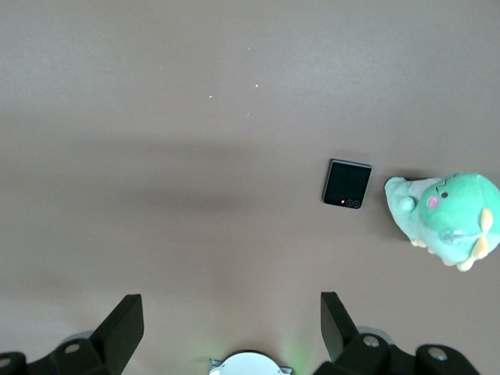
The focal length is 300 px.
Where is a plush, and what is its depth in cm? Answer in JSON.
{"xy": [448, 215], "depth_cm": 38.9}
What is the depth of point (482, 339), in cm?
61.7
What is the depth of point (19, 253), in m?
0.646
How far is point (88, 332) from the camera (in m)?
0.688
